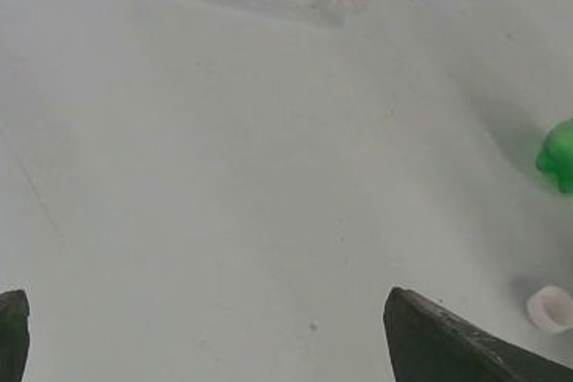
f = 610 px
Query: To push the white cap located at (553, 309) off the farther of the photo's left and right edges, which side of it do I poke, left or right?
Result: right
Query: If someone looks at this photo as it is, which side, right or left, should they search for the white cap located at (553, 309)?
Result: right
